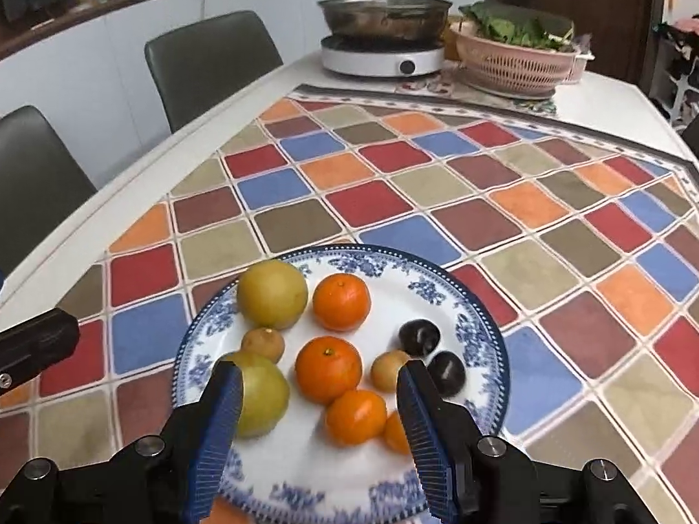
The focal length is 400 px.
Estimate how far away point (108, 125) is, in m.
0.95
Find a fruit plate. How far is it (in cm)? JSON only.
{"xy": [290, 475], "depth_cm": 19.9}
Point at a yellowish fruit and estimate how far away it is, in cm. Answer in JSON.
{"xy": [272, 289], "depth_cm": 25.8}
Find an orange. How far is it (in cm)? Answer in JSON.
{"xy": [330, 367], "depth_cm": 22.2}
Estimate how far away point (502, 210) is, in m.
0.37
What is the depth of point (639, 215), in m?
0.35
